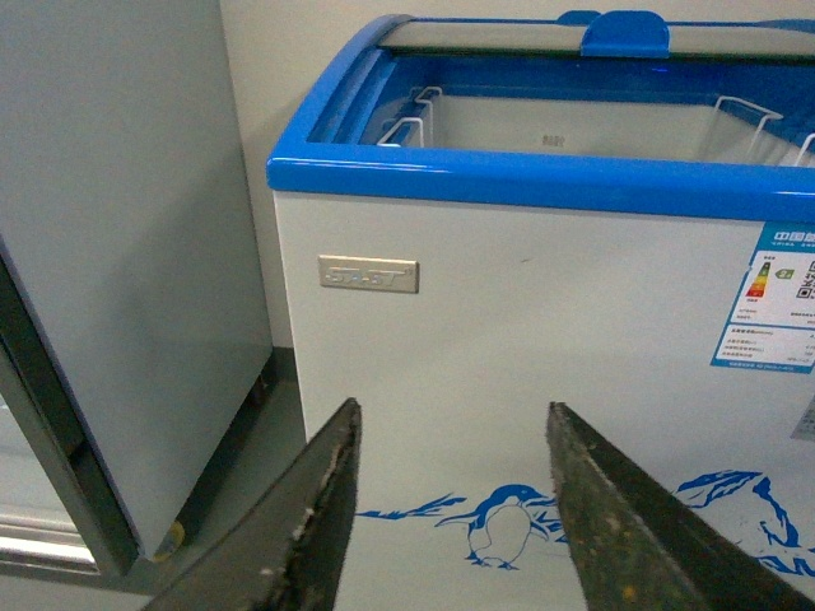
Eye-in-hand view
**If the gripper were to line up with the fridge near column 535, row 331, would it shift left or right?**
right

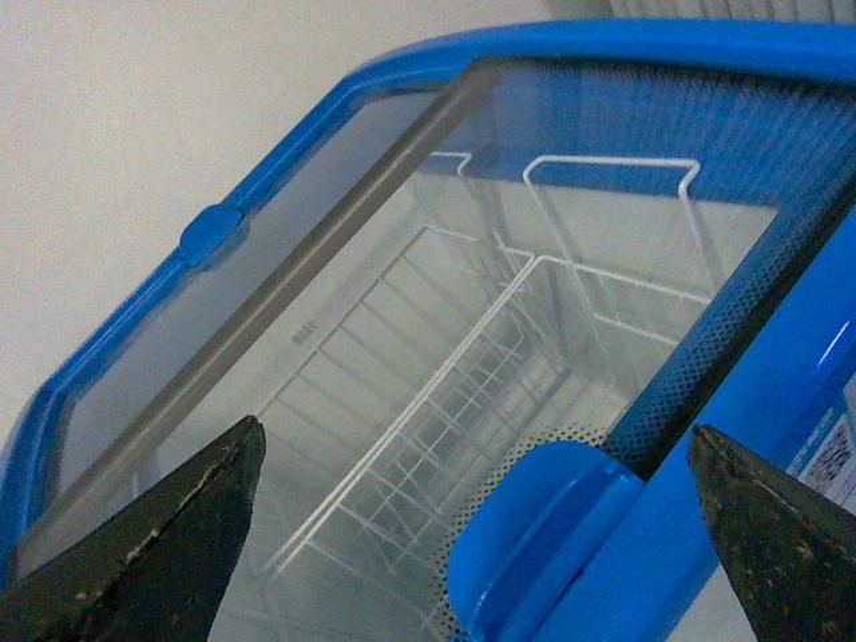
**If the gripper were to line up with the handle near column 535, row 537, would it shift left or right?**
right

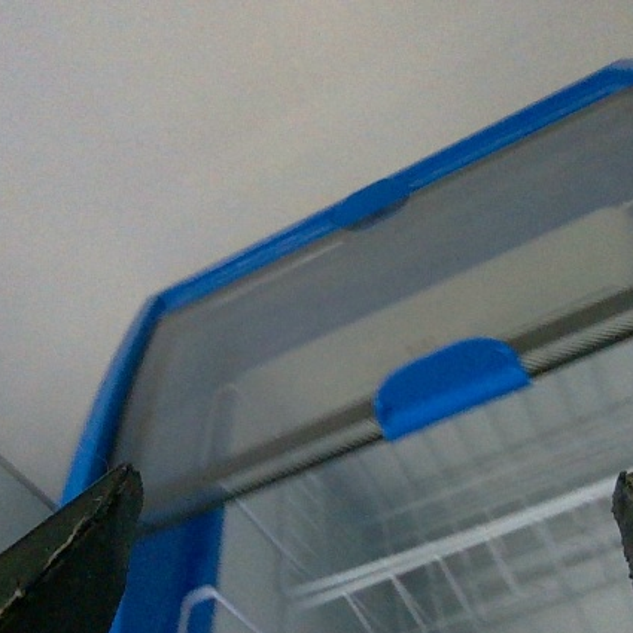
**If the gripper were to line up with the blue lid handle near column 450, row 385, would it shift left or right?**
right

